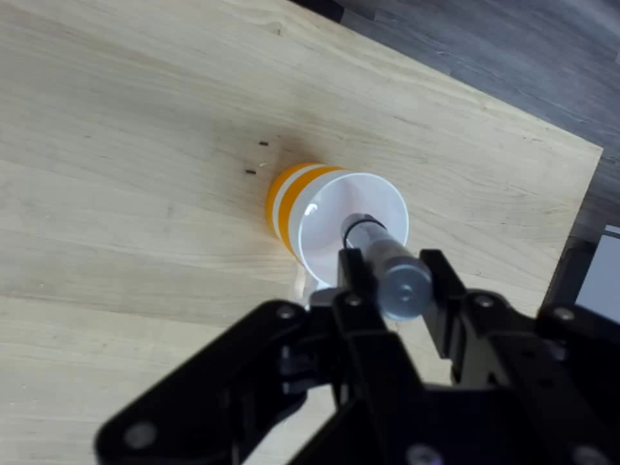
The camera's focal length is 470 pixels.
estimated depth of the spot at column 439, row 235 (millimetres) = 405
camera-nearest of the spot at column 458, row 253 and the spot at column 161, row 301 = spot at column 161, row 301
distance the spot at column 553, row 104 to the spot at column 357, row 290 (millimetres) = 1662
